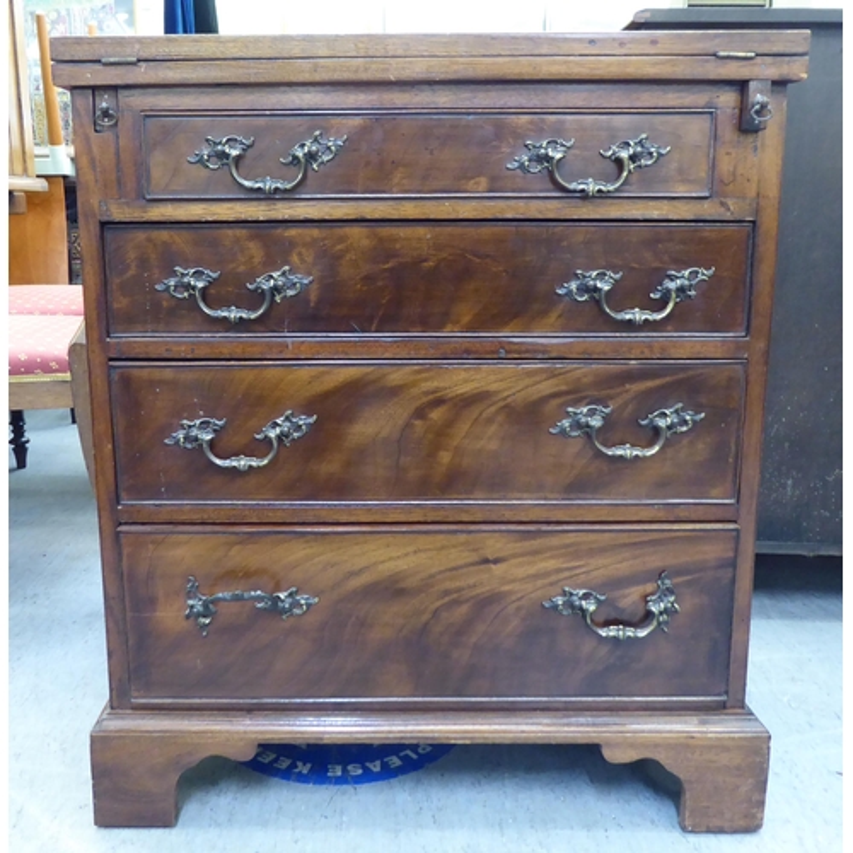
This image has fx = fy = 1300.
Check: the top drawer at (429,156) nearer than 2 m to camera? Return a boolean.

true

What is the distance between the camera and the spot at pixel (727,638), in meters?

It's about 1.287 m away.

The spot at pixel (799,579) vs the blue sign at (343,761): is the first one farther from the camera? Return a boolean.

true

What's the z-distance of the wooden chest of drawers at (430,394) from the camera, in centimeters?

The wooden chest of drawers at (430,394) sits about 124.6 cm away.

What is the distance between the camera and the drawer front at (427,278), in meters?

Estimated at 1.226 m.

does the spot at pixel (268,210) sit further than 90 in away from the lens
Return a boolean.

false

